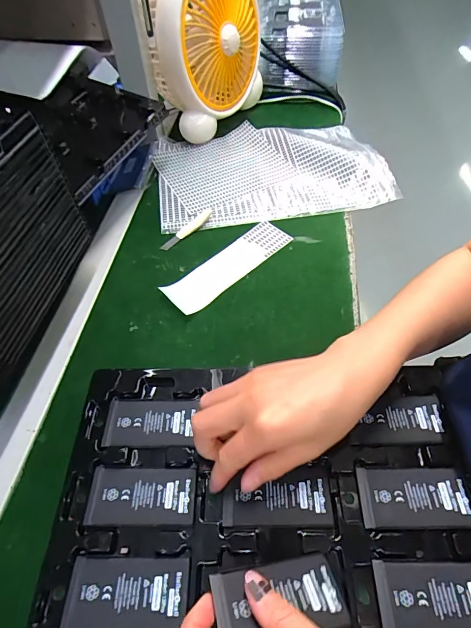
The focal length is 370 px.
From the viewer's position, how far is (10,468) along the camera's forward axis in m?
0.316

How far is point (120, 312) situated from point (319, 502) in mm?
275

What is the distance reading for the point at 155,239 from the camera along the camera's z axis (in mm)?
479

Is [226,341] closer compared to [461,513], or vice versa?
[461,513]

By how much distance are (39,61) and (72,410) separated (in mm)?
538

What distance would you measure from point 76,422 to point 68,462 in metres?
0.035

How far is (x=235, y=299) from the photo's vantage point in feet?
1.381

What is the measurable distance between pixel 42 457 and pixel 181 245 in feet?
0.924

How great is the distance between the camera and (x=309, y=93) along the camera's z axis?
714 mm

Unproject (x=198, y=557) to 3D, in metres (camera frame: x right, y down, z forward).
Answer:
(-0.027, 0.180, 0.270)

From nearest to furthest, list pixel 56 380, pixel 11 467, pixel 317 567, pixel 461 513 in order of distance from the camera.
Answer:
pixel 317 567, pixel 461 513, pixel 11 467, pixel 56 380

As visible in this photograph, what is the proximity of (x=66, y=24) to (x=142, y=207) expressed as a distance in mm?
311

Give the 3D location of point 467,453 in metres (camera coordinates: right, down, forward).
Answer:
(0.184, 0.111, 0.289)

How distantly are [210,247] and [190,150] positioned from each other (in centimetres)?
24.0

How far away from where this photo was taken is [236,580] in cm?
23.6

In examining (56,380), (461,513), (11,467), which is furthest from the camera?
(56,380)

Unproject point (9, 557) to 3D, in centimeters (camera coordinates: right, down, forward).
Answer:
(-17.3, 18.6, 27.9)

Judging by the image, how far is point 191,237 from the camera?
484mm

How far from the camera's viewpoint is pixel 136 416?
335mm

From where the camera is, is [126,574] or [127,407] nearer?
[126,574]

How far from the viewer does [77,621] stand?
0.251 meters

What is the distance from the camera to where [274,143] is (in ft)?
1.946
